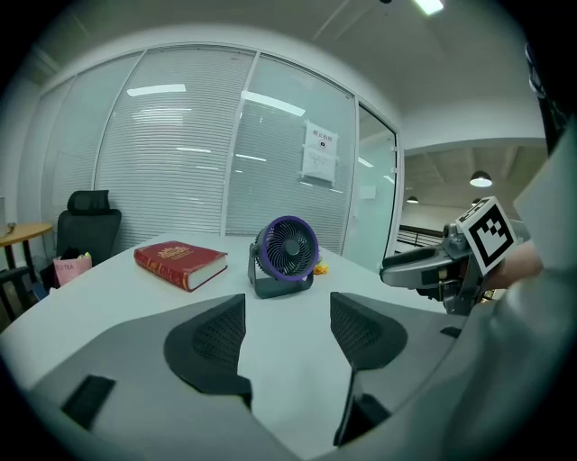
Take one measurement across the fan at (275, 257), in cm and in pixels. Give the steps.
True size ≈ 17.0 cm
Edge pixels: (249, 257), (317, 257)
Apparent size = 317 - 249 = 68 px
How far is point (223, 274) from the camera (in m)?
0.38
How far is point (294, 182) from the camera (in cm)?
102.5
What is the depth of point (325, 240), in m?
1.24
